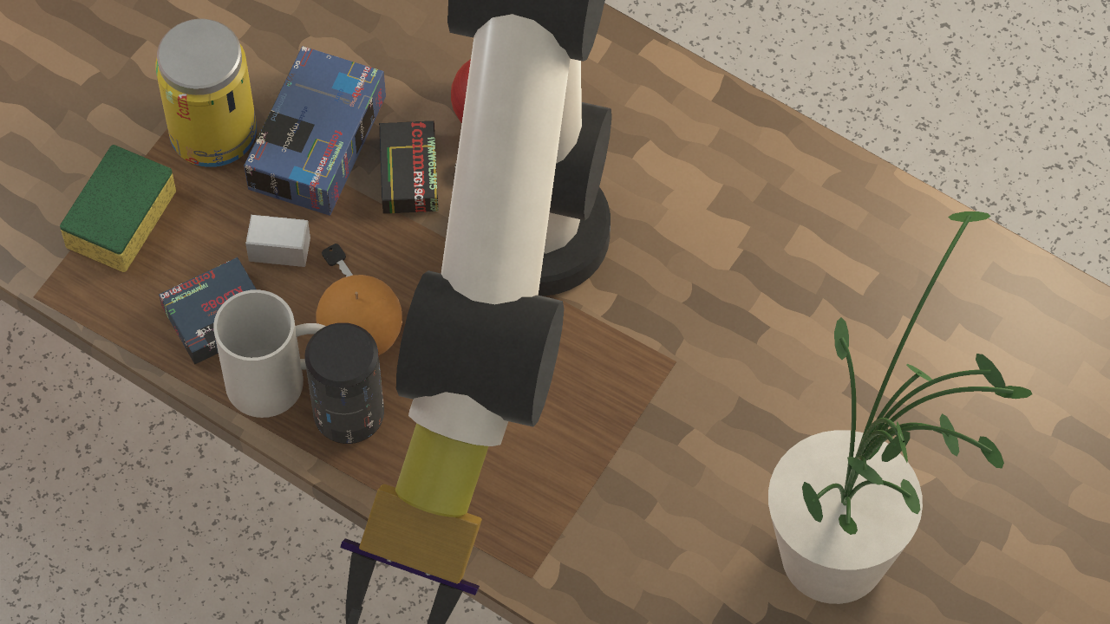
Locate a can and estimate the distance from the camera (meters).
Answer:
(344, 382), 2.682 meters

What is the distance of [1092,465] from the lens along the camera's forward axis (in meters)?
2.78

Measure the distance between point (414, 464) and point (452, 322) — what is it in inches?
5.06

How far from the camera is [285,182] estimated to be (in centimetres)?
287.8

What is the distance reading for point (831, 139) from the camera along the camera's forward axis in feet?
9.67

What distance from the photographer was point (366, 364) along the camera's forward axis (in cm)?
268.9

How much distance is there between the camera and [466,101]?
247.7 cm

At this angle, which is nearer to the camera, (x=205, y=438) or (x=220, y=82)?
(x=220, y=82)

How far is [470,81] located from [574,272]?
40.9 cm

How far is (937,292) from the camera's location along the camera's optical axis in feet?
9.40

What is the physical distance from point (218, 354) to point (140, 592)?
697mm

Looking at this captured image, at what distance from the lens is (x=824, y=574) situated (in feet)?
8.60

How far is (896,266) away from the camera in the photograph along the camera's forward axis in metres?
2.88

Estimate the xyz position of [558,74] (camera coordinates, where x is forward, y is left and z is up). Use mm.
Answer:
(2462, -3, 195)

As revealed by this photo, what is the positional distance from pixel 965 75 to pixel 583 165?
120.7cm

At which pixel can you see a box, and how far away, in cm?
(203, 305), 282.8 cm

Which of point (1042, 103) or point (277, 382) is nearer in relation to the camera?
point (277, 382)

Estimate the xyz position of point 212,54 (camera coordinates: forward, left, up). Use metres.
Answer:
(2.824, 0.321, 0.242)

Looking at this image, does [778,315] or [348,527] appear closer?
[778,315]
